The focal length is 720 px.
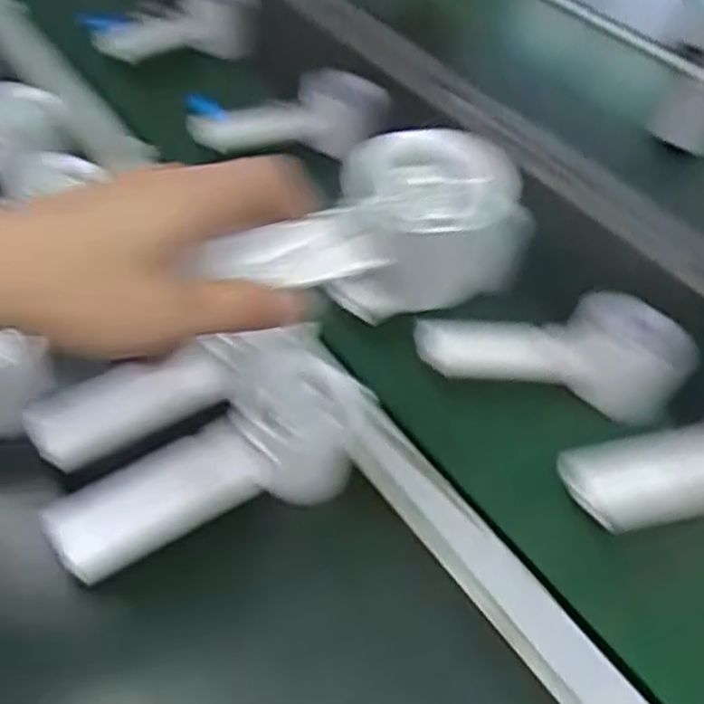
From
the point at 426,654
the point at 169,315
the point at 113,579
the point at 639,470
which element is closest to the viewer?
the point at 169,315

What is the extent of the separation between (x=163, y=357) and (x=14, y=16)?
59.1 cm

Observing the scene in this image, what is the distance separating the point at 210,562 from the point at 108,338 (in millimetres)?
281

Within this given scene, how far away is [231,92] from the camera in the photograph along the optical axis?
0.81 m

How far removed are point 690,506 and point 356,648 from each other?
0.26 m

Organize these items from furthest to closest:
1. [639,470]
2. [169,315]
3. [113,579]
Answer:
[113,579] > [639,470] > [169,315]

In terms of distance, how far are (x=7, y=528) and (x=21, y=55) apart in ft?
1.70

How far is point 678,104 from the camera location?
821 millimetres

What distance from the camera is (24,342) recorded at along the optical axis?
0.36m

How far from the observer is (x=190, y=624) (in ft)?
1.65

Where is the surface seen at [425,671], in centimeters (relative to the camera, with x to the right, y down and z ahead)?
(5.4, 23.5, 52.7)

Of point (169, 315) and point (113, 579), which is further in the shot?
point (113, 579)

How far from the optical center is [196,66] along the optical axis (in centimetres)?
75.7

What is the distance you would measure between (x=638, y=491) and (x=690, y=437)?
5.3 centimetres

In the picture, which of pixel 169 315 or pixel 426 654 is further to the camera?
pixel 426 654

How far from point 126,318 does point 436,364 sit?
0.27m

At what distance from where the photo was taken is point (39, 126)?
0.55 meters

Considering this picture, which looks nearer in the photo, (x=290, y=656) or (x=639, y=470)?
(x=639, y=470)

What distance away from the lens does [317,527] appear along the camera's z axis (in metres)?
0.48

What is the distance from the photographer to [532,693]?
51.9cm

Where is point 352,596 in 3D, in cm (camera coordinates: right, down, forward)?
(0.0, 17.4, 50.9)

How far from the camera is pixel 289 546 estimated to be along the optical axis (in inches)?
19.02

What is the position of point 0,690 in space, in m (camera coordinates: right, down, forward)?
(-0.236, 0.227, 0.481)
